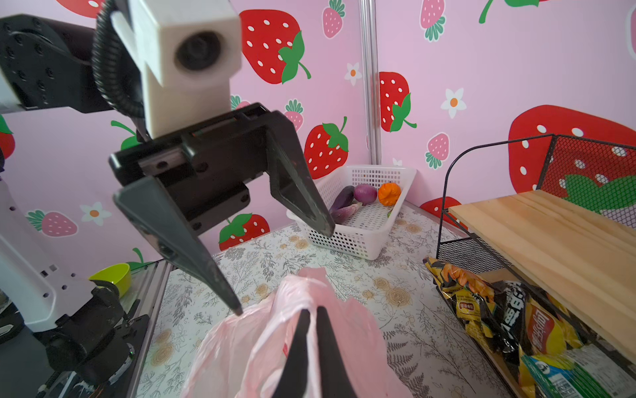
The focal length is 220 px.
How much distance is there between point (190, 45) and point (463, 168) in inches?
24.00

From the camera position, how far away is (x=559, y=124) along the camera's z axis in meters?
0.363

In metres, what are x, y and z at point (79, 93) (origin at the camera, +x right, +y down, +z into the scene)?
(-0.171, -0.069, 0.162)

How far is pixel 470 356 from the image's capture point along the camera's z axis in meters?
0.323

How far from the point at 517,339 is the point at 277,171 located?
1.111 ft

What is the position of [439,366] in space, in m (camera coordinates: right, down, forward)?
(0.179, 0.232, 0.318)

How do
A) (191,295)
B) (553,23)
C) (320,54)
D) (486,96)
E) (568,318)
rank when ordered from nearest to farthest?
1. (568,318)
2. (553,23)
3. (486,96)
4. (191,295)
5. (320,54)

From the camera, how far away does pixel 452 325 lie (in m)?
0.365

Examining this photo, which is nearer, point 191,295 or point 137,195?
point 137,195

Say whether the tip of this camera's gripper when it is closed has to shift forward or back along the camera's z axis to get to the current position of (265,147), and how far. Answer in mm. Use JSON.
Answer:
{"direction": "forward", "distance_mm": 71}

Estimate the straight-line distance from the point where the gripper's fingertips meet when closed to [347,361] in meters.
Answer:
0.026

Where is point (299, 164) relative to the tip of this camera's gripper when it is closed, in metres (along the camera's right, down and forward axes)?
(-0.008, -0.069, 0.053)

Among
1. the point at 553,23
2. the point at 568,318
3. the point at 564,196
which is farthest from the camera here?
the point at 564,196

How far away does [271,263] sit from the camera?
575mm

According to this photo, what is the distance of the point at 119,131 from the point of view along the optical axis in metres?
0.540

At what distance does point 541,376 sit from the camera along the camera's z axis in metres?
0.235

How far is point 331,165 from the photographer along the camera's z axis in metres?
0.785

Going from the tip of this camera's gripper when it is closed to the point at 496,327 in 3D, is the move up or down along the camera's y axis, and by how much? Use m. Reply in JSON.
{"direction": "down", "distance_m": 0.103}

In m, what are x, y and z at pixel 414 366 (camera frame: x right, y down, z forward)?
(0.147, 0.235, 0.325)

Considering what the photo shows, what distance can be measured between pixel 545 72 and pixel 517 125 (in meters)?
0.084

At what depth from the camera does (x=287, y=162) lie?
0.483 feet

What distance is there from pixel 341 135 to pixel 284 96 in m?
0.228

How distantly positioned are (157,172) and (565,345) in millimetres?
464

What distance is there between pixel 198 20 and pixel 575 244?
395mm

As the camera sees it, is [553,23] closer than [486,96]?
Yes

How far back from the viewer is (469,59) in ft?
1.518

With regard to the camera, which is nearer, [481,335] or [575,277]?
[575,277]
